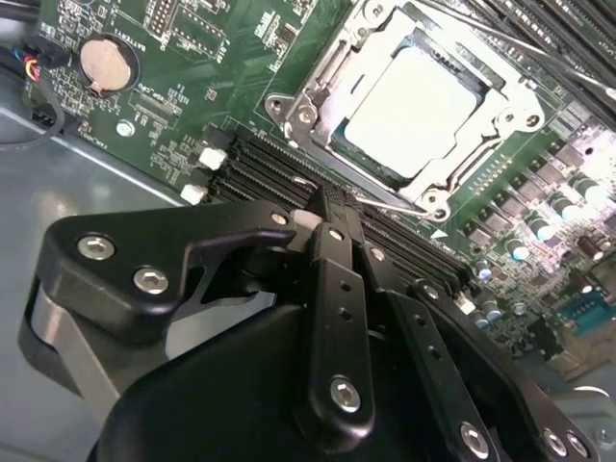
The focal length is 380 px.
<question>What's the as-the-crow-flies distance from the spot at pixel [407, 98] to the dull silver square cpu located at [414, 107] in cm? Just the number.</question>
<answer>0.5</answer>
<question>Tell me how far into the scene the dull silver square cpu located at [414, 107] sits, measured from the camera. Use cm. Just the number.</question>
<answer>15.3</answer>
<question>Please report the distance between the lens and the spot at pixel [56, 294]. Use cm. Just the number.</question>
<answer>6.7</answer>
